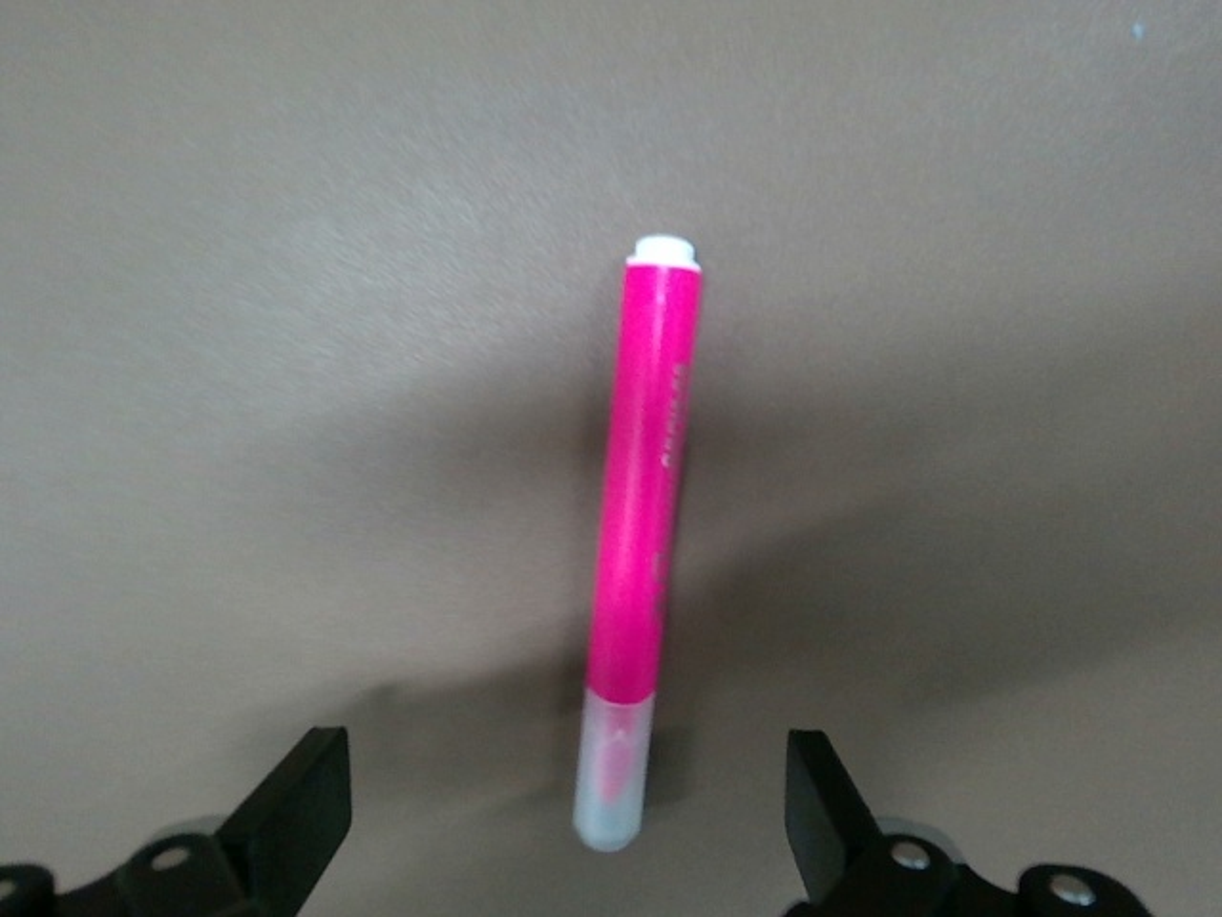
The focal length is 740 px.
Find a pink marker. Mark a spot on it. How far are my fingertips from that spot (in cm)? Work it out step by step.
Where the fingertips would meet: at (570, 746), depth ≈ 16.4 cm
Pink marker: at (659, 316), depth ≈ 14.3 cm
Ahead = object depth - fingertip depth = 14.3 - 16.4 = -2.1 cm
Right of the fingertips ≈ 1.9 cm
Down from the fingertips ≈ -9.1 cm
Straight-line distance = √(ahead² + right² + down²) = √((-2.1)² + 1.9² + (-9.1)²) = 9.5 cm
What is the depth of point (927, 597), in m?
0.169
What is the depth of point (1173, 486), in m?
0.166
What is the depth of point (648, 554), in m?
0.152
